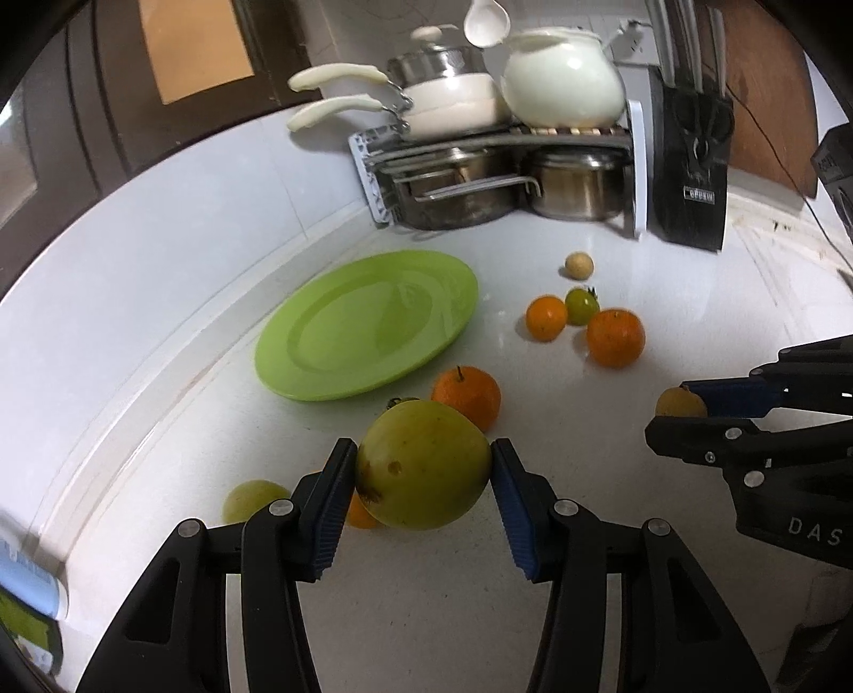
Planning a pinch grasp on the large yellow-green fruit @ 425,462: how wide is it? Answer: It's about 4.6cm across.
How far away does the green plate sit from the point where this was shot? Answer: The green plate sits about 31.0cm away.
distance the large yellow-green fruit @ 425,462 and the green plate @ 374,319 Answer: Around 22.8cm, point to point.
